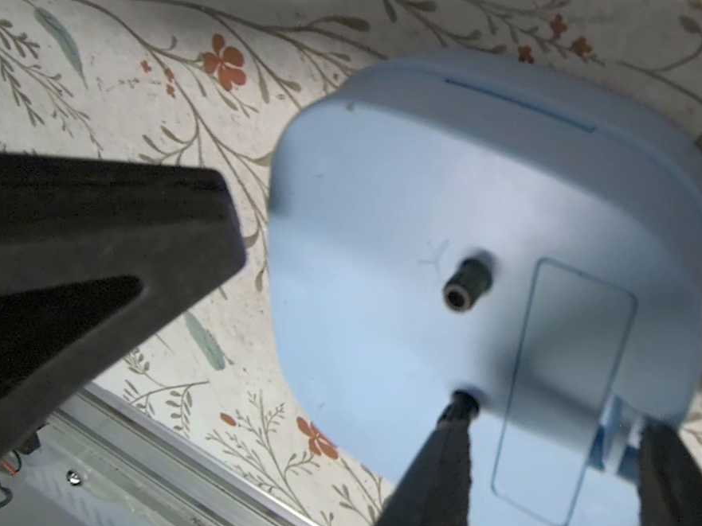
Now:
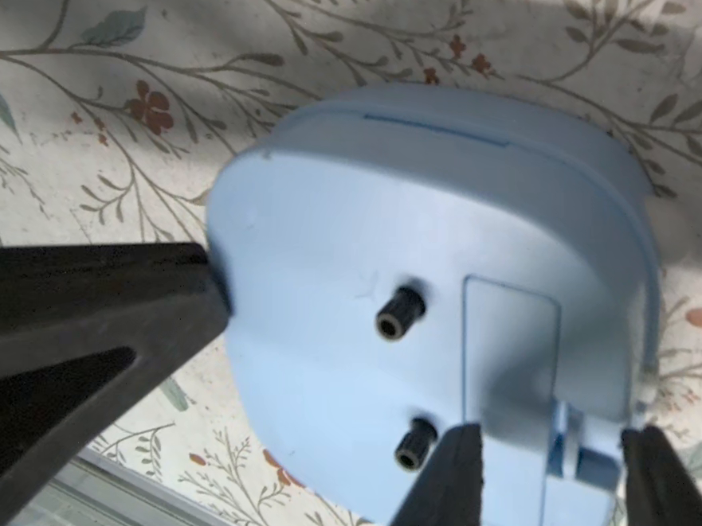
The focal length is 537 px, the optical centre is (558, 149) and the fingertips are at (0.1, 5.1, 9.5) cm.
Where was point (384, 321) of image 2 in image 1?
[452, 292]
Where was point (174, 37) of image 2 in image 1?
out of view
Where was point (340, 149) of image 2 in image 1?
[421, 109]
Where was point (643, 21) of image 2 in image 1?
out of view
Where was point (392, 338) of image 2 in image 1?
[458, 310]
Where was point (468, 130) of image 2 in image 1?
[553, 109]
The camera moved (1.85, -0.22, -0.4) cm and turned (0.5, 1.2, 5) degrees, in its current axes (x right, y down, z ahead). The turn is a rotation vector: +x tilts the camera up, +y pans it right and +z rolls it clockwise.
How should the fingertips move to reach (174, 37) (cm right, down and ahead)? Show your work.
Match in image 1: out of view, so can't triangulate
Estimated depth ≈ 14.7 cm
Right of the camera ≈ -10.5 cm
Down from the camera ≈ -2.9 cm
From the fingertips = (right, down, depth) − fingertips = (-10.5, -2.9, 14.7) − (0.1, 5.1, 9.5) = (-10.6, -8.0, 5.2) cm
Is that point where the fingertips would close? no
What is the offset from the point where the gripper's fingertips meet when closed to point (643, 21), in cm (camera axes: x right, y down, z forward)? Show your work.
Match in image 1: out of view, so can't triangulate
Estimated depth ≈ 10.8 cm
Right of the camera ≈ 1.7 cm
Down from the camera ≈ -2.4 cm
From the fingertips = (right, down, depth) − fingertips = (1.7, -2.4, 10.8) − (0.1, 5.1, 9.5) = (1.6, -7.5, 1.3) cm
Is that point where the fingertips would close? no
